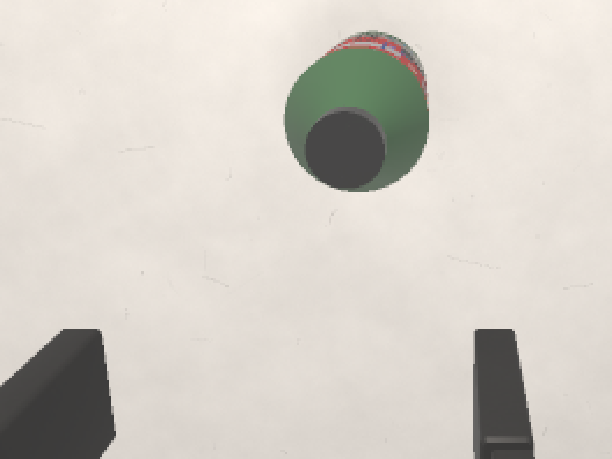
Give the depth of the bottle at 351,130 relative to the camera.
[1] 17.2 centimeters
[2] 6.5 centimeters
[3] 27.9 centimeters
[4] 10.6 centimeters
3
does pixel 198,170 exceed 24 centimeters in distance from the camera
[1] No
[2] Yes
2
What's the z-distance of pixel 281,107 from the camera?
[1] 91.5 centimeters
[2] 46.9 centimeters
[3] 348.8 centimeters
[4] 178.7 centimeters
2
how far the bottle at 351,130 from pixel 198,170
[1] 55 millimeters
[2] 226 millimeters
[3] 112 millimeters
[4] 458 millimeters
2
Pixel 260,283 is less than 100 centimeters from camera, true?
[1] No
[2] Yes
2
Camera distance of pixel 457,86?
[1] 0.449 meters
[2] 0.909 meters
1
